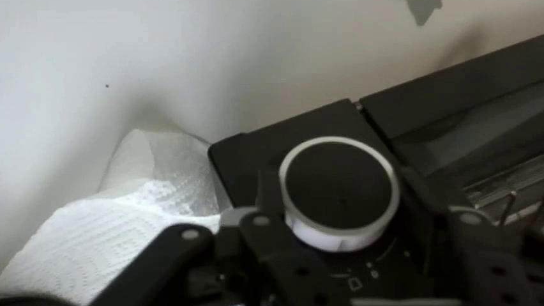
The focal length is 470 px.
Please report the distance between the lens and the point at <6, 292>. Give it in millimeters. Approximately 229 mm.
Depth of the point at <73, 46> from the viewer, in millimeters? Approximately 166 mm.
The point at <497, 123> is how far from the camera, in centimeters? Approximately 20.0 cm.
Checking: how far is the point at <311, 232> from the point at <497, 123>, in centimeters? Approximately 10.1 cm.
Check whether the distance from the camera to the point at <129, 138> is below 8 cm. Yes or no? No.
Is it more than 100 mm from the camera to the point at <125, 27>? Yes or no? Yes.
